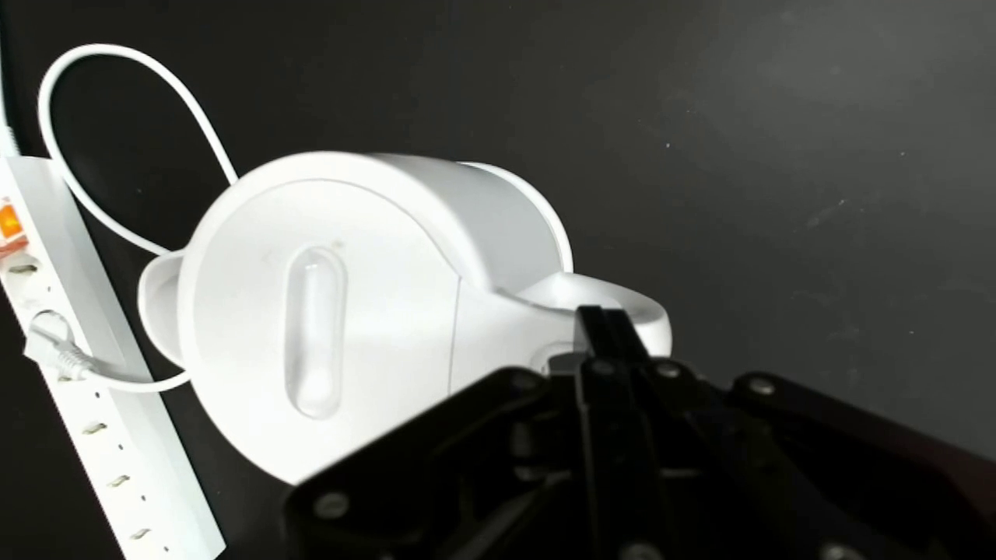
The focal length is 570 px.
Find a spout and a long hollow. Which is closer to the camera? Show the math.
Spout: at (160, 310), depth ≈ 21.6 cm
Long hollow: at (314, 343), depth ≈ 19.6 cm
Compare the depths: 19.6 < 21.6
Closer: long hollow
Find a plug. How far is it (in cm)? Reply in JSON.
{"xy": [50, 347], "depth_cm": 38.7}
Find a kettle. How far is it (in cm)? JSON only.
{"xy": [382, 295], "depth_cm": 18.6}
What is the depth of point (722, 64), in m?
0.32
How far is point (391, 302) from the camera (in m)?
0.18
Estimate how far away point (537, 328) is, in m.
0.18
